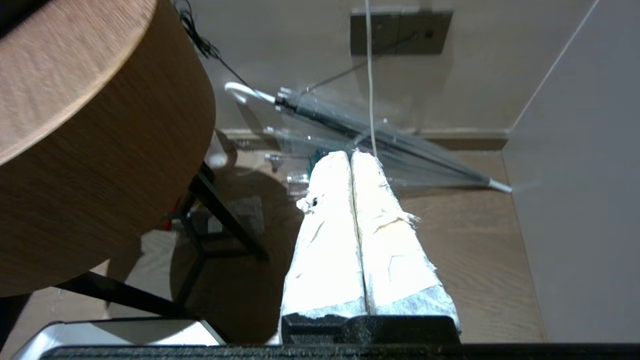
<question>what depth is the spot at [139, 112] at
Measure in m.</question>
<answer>0.281 meters</answer>
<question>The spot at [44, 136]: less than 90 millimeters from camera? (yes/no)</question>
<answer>No</answer>
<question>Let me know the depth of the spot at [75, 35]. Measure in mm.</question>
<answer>289 millimeters</answer>
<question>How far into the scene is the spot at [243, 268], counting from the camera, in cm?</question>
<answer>75.9 centimeters</answer>
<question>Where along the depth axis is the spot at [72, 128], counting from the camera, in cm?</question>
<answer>23.3 centimeters</answer>
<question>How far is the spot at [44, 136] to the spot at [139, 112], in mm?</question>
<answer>74 millimeters</answer>
